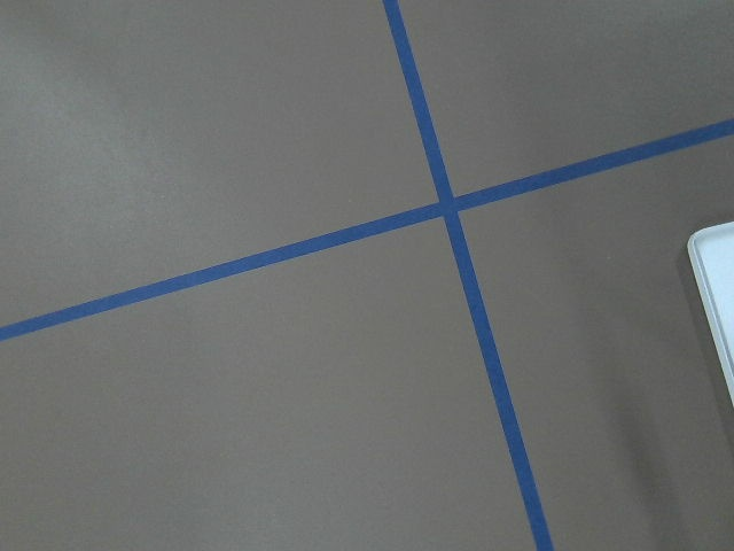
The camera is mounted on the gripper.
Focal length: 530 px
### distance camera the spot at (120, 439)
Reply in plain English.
It's 37.8 centimeters away.

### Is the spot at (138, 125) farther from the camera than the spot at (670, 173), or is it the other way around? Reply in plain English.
The spot at (138, 125).

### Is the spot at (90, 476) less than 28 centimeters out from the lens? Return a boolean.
False

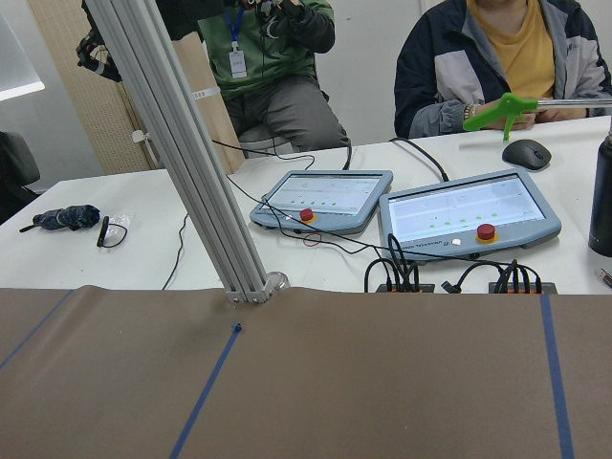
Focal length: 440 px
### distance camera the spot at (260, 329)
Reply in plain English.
It's 62.4 centimeters away.

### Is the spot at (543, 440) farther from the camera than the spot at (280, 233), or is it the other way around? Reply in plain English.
The spot at (280, 233).

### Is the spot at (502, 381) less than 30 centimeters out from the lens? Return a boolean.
False

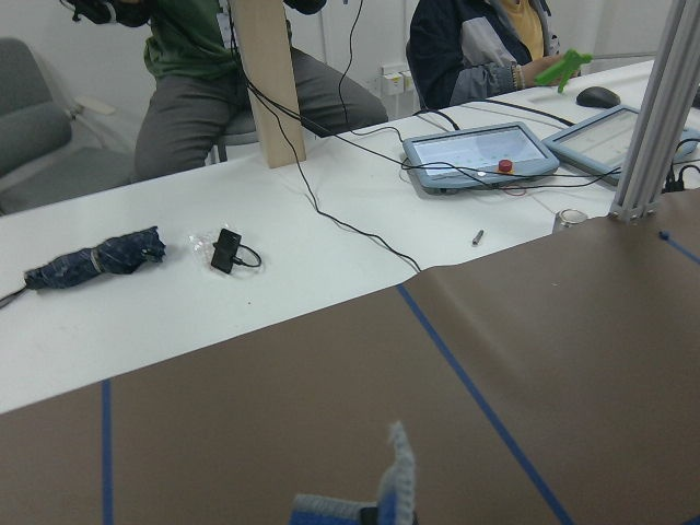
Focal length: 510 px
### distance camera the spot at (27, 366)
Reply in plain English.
It's 79.6 centimeters away.

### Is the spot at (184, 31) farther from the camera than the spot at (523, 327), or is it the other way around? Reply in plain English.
The spot at (184, 31).

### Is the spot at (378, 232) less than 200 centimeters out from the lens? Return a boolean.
True

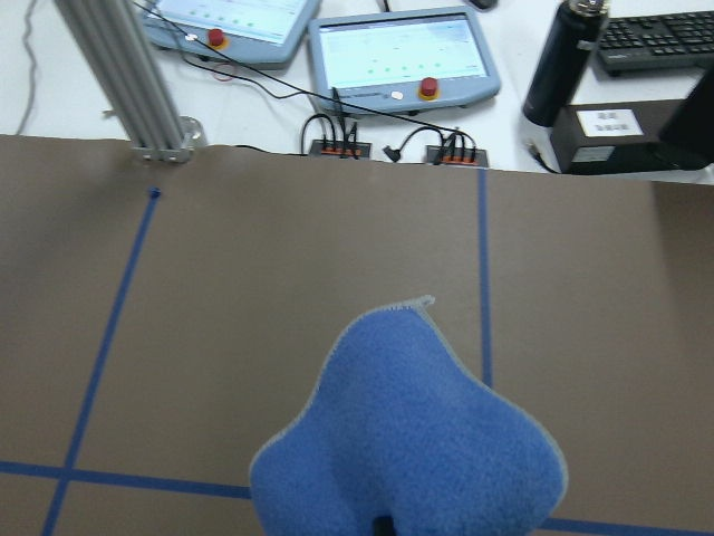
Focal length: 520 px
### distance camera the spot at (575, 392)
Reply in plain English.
It's 51.8 centimeters away.

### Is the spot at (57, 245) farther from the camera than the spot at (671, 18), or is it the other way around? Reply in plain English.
The spot at (671, 18).

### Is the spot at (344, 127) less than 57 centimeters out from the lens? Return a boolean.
False

